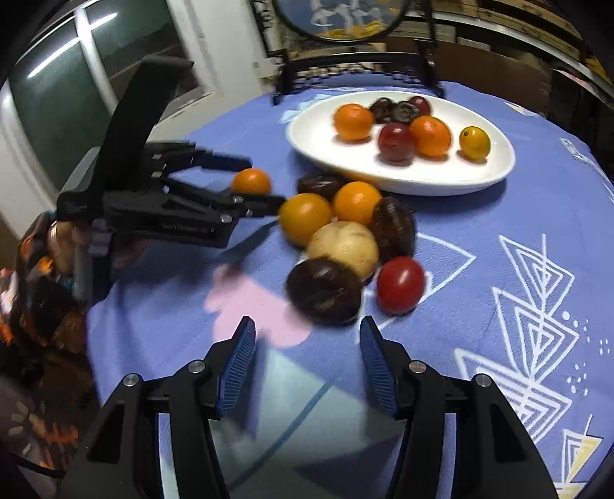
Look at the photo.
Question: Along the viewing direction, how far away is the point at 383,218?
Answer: The point at 383,218 has a depth from the camera of 129 mm.

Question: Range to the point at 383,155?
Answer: The distance between the lens and the point at 383,155 is 202 mm.

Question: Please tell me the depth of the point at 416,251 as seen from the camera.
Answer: The camera is separated from the point at 416,251 by 151 mm.

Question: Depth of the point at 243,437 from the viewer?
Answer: The camera is separated from the point at 243,437 by 97 mm.

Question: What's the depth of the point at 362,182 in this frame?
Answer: The distance from the camera to the point at 362,182 is 157 mm.

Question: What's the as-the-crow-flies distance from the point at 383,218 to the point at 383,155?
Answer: Measured in 3D, the distance from the point at 383,218 to the point at 383,155 is 110 mm.

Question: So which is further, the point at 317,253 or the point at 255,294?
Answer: Given the point at 317,253 and the point at 255,294, the farther one from the lens is the point at 255,294.

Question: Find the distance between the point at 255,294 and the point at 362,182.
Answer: The distance separating the point at 255,294 and the point at 362,182 is roughly 107 mm.

